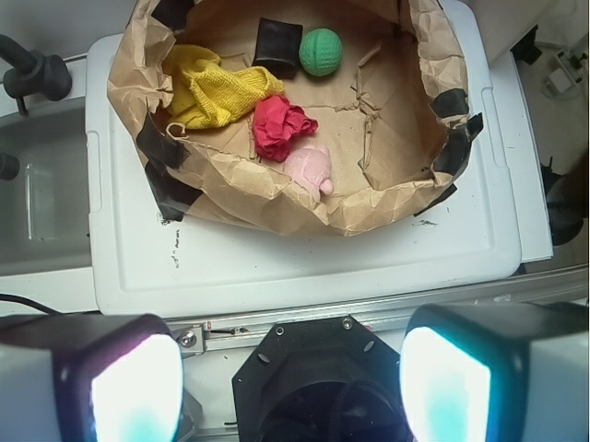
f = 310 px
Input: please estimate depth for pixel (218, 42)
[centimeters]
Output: ~28.2 centimeters
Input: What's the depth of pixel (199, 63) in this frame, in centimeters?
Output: ~25.9 centimeters
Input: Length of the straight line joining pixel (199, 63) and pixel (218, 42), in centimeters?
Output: ~4.1 centimeters
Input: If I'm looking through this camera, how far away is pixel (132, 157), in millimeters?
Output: ~305 millimeters
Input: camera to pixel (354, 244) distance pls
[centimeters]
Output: ~29.8 centimeters
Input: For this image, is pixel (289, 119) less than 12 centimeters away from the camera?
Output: no
